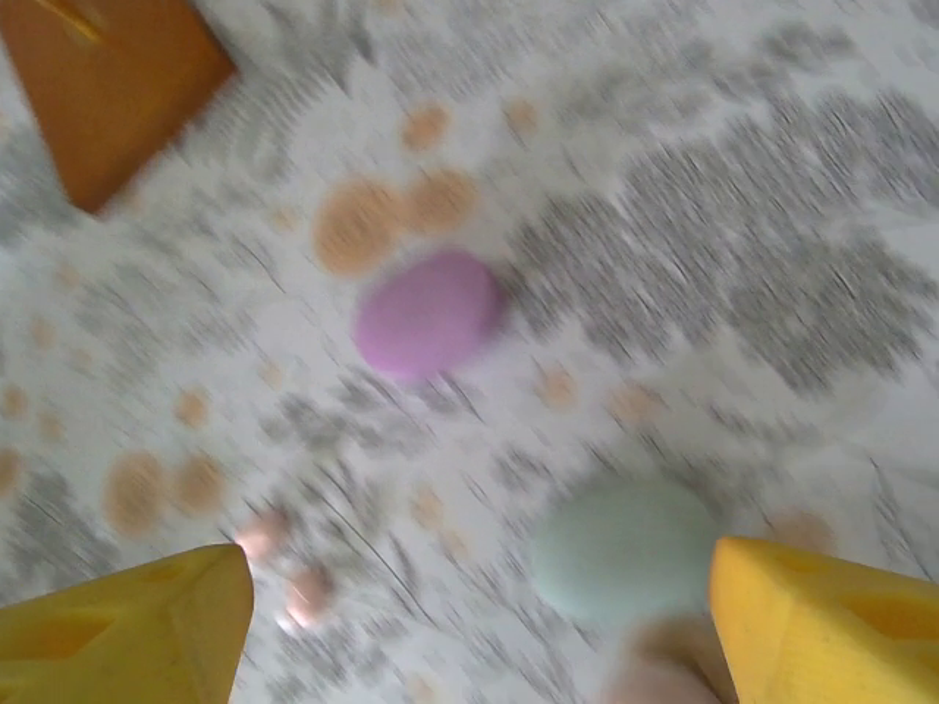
Which direction and how far sideways to align the fingertips with the flat orange-brown board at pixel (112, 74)? Round it. Write numbers in words. -> Left eight inches
If the hand keeps moving straight where it points, how far until the fingertips are level with the flat orange-brown board? Round it. Write numbers in words. -> Twelve inches
how much up/down does the arm need to go, in the gripper frame, to face the flat orange-brown board straight on
Round it. Write numbers in words. -> Up three inches
